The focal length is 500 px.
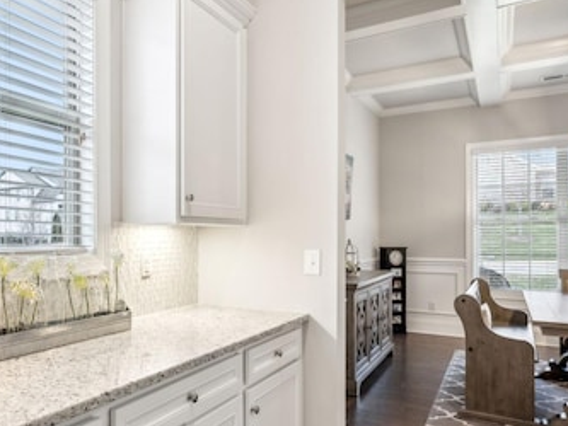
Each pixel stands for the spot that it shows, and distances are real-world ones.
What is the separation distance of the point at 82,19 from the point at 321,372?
197 cm

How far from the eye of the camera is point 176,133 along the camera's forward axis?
2118mm

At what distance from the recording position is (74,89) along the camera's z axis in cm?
200

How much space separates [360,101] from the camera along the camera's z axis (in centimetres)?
661

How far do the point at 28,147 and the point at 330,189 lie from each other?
4.63 feet

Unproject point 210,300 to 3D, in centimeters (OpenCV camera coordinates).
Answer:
(-42, 49, 276)

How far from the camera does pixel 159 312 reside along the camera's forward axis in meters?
2.43

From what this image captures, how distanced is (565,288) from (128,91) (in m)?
5.10

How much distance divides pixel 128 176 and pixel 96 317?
0.68 meters

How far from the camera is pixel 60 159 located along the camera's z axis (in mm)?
1928

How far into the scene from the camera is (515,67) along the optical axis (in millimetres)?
5420

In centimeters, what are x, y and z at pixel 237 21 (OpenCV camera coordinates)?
(-25, -97, 263)

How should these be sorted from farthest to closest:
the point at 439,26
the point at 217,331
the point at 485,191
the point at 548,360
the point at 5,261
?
the point at 485,191
the point at 548,360
the point at 439,26
the point at 217,331
the point at 5,261

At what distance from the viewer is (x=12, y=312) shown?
1.58m

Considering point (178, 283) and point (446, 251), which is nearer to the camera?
point (178, 283)

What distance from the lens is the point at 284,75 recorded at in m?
2.68

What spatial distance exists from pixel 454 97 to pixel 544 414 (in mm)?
4028

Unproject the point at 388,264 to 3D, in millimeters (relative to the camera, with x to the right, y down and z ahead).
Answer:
(1305, 706, 7054)

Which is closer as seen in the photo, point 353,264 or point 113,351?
point 113,351

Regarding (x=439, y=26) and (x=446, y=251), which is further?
(x=446, y=251)

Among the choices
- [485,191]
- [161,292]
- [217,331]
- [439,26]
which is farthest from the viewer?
[485,191]

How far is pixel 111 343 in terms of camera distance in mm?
1748

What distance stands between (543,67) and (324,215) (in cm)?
407
